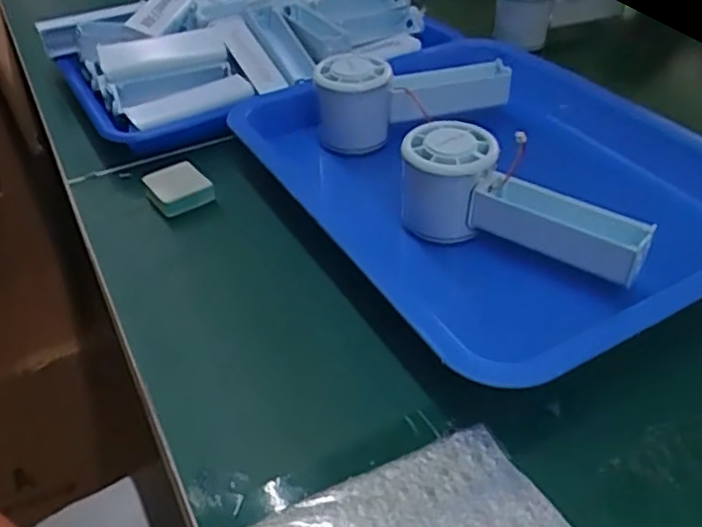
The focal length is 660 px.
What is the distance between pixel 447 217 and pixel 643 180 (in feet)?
0.62

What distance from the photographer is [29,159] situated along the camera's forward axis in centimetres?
64.7

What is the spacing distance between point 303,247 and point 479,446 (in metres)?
0.17

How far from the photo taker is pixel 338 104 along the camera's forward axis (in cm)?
48.2

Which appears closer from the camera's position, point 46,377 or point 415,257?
point 415,257

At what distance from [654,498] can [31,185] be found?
611 mm

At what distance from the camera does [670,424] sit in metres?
0.31

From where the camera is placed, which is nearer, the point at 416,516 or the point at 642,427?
the point at 416,516

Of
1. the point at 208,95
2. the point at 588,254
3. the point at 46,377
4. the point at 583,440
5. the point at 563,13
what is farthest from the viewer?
the point at 46,377

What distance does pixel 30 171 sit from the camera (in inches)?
25.59

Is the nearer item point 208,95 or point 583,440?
point 583,440

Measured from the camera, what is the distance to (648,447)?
0.30m

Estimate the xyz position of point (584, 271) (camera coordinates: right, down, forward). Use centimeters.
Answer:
(13.5, 0.5, 37.9)

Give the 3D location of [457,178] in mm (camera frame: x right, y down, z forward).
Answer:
(61, -48, 375)

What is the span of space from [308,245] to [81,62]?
0.33 meters

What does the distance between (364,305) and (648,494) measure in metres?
0.16

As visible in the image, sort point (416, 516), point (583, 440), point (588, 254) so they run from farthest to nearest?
point (588, 254) → point (583, 440) → point (416, 516)

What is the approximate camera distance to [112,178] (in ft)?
1.59

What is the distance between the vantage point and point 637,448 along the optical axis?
0.30m

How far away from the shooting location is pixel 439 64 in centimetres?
51.1

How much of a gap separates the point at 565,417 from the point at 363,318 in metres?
0.12

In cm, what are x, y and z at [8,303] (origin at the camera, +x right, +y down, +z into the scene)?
(-34.3, 4.0, 65.6)

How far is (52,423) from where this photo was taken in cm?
86.3
